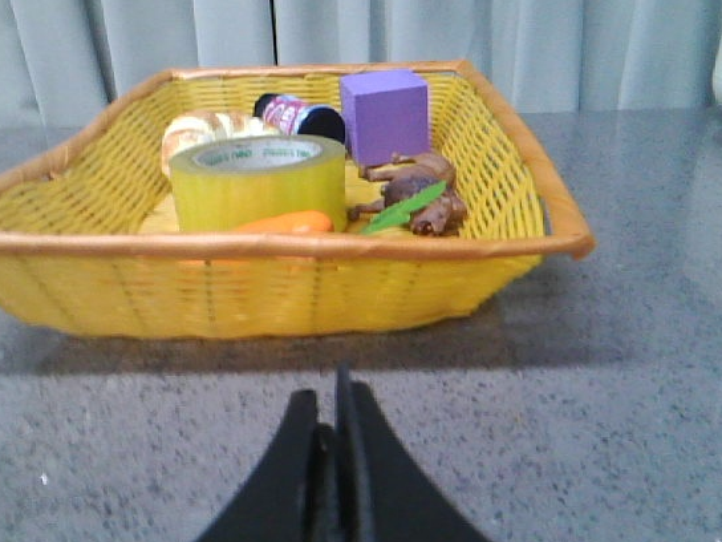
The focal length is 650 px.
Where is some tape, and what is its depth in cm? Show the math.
Location: (231, 183)
Opposite edges: (171, 182), (344, 182)
Size in pixels = 344 - 171 = 173 px
Physical size ≈ 10.3 cm
Distance = focal length × physical size / size in pixels = 650 × 10.3 / 173 = 38.7 cm
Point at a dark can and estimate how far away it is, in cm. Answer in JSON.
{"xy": [287, 113], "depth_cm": 53.5}
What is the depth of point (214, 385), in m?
0.286
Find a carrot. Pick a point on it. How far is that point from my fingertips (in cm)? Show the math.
Where the fingertips would meet: at (336, 437), depth ≈ 11.7 cm
Carrot: at (304, 221), depth ≈ 31.8 cm
Ahead = object depth - fingertip depth = 31.8 - 11.7 = 20.1 cm
Right of the fingertips ≈ -1.0 cm
Down from the fingertips ≈ -5.0 cm
Total distance = √(ahead² + right² + down²) = √(20.1² + (-1.0)² + (-5.0)²) = 20.7 cm
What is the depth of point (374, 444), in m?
0.090
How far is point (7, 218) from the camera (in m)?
0.338
